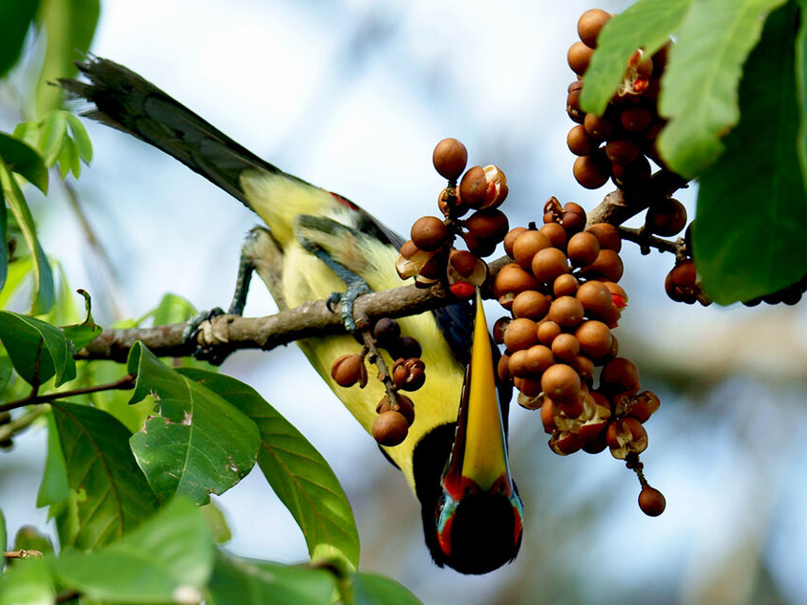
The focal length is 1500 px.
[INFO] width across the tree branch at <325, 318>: 12 mm
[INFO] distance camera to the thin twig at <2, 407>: 514 mm
